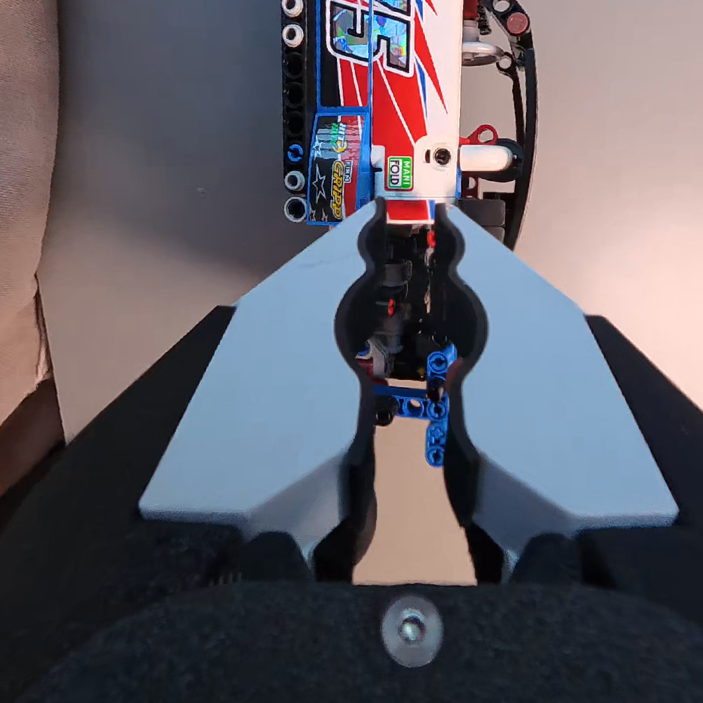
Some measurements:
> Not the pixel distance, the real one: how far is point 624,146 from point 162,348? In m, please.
I get 0.263 meters.
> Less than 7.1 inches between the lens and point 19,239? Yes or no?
no
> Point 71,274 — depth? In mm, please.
About 284 millimeters from the camera.
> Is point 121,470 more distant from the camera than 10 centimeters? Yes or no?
no
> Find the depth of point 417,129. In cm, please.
14.2 centimeters.
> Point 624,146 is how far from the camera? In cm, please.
That's 24.6 centimeters.
